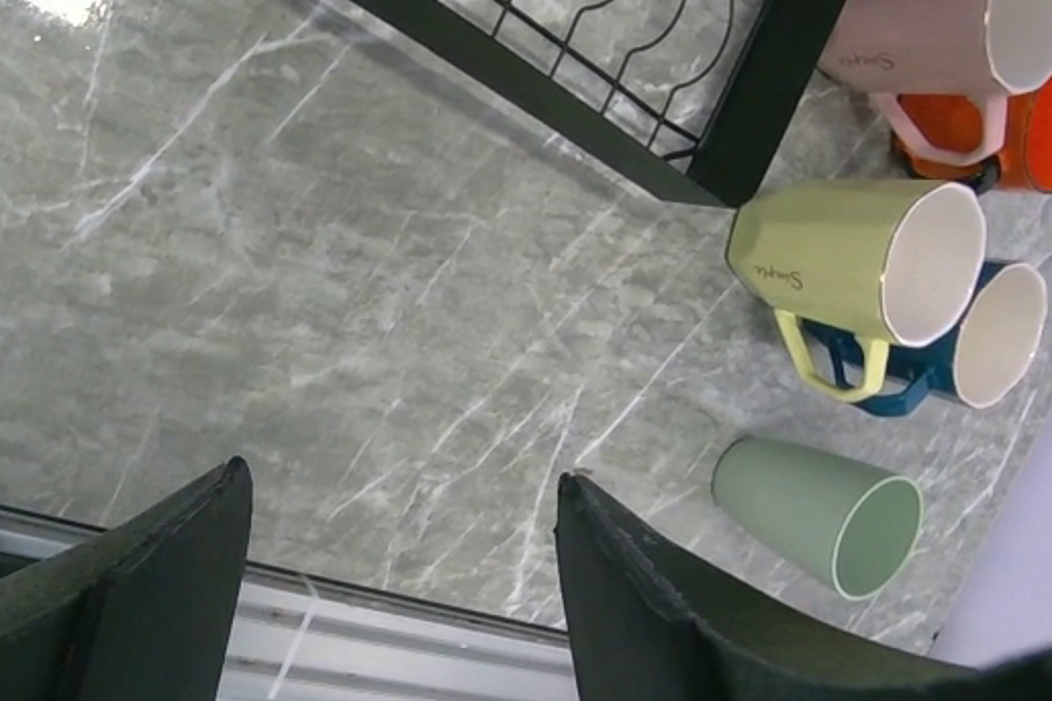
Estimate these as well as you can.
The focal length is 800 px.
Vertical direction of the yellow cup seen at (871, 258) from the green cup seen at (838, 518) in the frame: up
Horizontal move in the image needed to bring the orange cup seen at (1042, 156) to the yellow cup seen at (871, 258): left.
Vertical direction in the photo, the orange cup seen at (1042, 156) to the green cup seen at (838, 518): down.
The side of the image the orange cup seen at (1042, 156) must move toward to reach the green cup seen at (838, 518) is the left.
